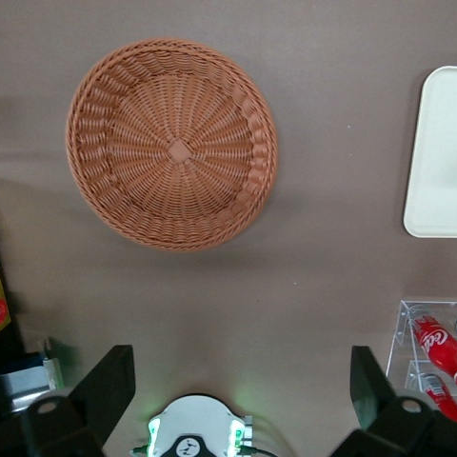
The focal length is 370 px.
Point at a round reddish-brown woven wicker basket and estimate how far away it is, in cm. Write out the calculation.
Location: (171, 137)
Opposite edges: (171, 39), (171, 249)
Size in the image = 249 - 39 = 210 px
Real size ≈ 28.8 cm
Depth = focal length * real size / size in the image = 370 * 28.8 / 210 = 50.7 cm
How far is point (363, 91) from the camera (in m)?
0.551
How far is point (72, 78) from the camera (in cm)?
52.9
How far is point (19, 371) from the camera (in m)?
0.596
